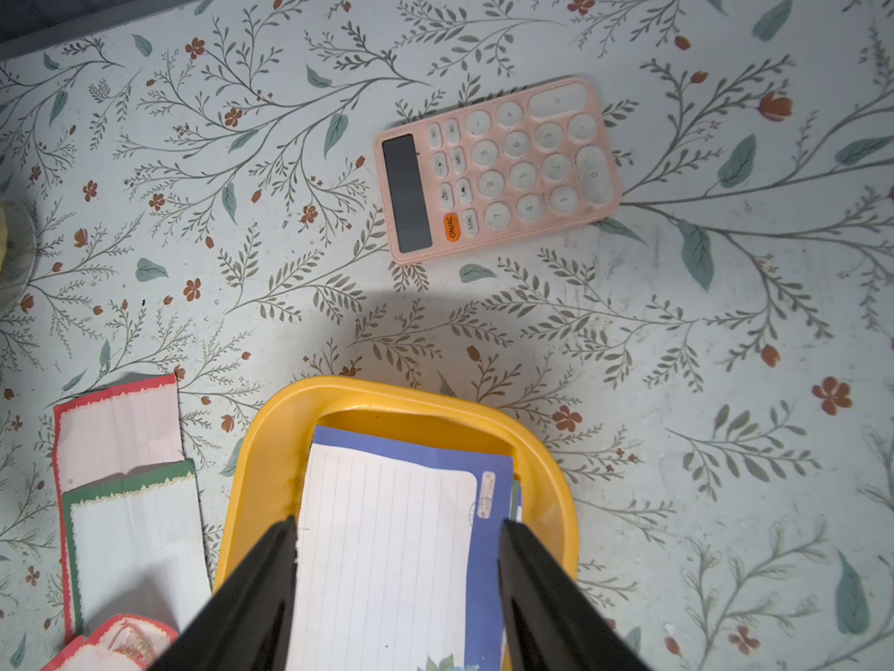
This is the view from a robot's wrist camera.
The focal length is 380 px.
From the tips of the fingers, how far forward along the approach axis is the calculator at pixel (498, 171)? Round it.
Roughly 8 inches.
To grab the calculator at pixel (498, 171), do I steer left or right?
Pretty sure it's right.
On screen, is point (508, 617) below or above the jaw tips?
In the photo, point (508, 617) is below the jaw tips.
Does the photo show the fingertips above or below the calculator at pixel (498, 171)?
In the photo, the fingertips are below the calculator at pixel (498, 171).
